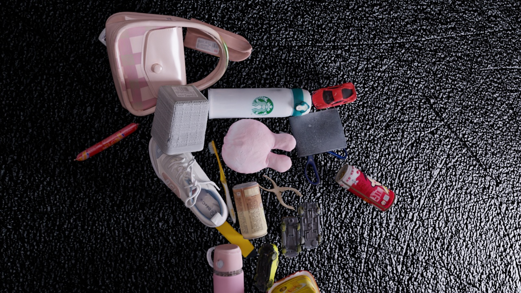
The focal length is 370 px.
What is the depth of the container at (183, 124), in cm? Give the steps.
Endpoints: (179, 85), (179, 154)
Actual size ~ 13.8 cm
Size in pixels = 154 - 85 = 69 px
Depth = focal length * actual size / size in pixels = 370 * 13.8 / 69 = 74.0 cm
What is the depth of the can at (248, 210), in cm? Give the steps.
Endpoints: (244, 183), (255, 238)
Actual size ~ 12.4 cm
Size in pixels = sqrt((255 - 244)**2 + (238 - 183)**2) = 56 px
Depth = focal length * actual size / size in pixels = 370 * 12.4 / 56 = 81.9 cm
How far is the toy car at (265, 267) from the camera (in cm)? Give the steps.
Endpoints: (270, 243), (262, 291)
Actual size ~ 10.9 cm
Size in pixels = sqrt((270 - 262)**2 + (291 - 243)**2) = 49 px
Depth = focal length * actual size / size in pixels = 370 * 10.9 / 49 = 82.3 cm
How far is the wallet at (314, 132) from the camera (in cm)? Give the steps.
Endpoints: (292, 135), (342, 125)
Actual size ~ 11.6 cm
Size in pixels = sqrt((342 - 292)**2 + (135 - 125)**2) = 51 px
Depth = focal length * actual size / size in pixels = 370 * 11.6 / 51 = 84.2 cm
